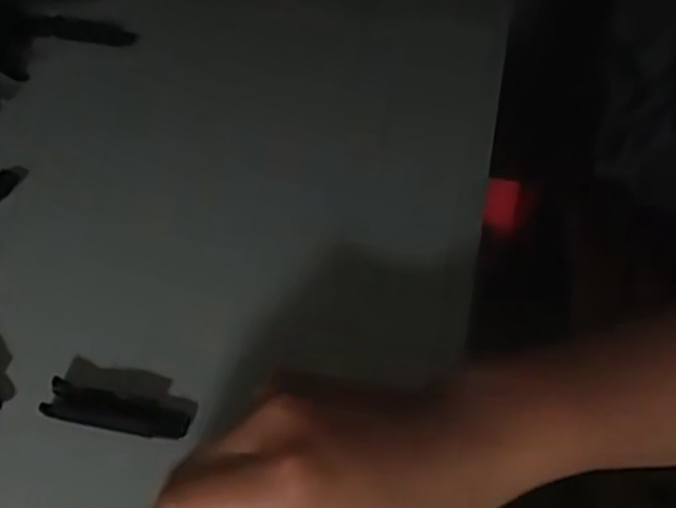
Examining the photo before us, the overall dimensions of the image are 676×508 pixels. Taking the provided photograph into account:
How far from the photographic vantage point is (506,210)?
1.317 metres

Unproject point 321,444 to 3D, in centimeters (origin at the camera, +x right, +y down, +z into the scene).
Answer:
(-0.6, 5.9, 25.9)

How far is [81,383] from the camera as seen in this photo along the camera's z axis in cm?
36.7

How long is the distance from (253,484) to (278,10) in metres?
0.770

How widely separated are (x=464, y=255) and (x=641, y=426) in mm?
160

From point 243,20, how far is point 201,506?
77.0cm

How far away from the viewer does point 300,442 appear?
25.8 centimetres

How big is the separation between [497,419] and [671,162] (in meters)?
0.607

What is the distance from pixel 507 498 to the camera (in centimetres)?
29.4

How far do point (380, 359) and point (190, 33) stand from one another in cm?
61.9

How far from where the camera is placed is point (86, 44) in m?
0.619

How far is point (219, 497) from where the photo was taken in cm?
25.5

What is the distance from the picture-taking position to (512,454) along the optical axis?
291 mm

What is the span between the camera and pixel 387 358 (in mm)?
469

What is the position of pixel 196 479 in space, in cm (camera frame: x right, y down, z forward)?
(-4.5, 7.2, 26.0)

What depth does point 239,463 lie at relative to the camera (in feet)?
0.861

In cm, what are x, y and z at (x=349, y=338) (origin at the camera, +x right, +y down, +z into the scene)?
(0.5, 4.7, 46.5)

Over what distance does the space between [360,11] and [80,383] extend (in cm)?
70.0
